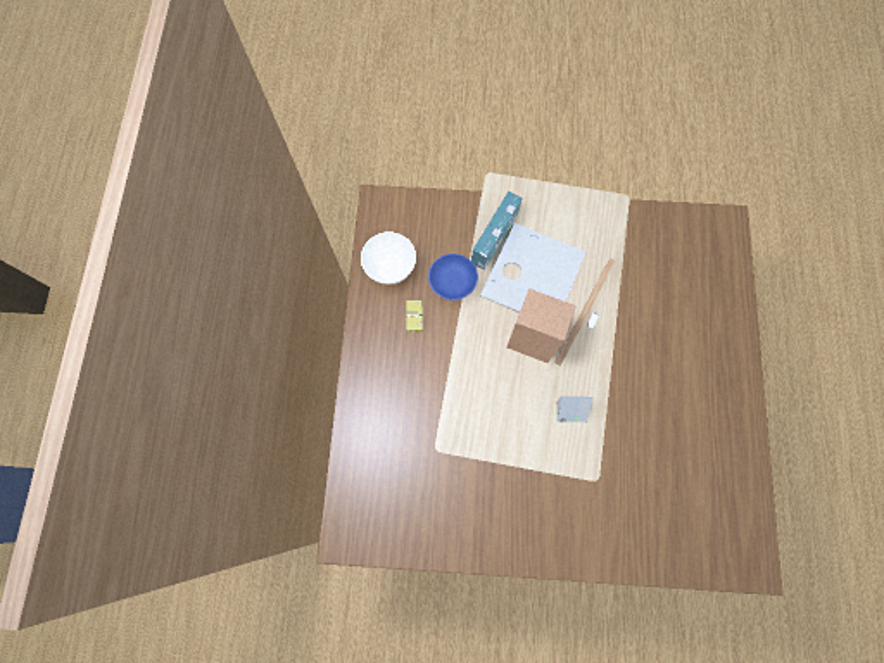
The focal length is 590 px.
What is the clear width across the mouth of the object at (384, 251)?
around 0.105 meters
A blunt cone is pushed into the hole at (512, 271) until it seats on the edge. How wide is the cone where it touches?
around 0.040 meters
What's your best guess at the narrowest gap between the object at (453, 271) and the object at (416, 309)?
around 0.030 meters
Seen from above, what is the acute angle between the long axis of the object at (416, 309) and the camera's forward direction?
around 0°
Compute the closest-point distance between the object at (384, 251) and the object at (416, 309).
around 0.039 meters
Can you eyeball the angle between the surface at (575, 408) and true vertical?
around 34°
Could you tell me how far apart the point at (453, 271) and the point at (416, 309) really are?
around 0.113 meters
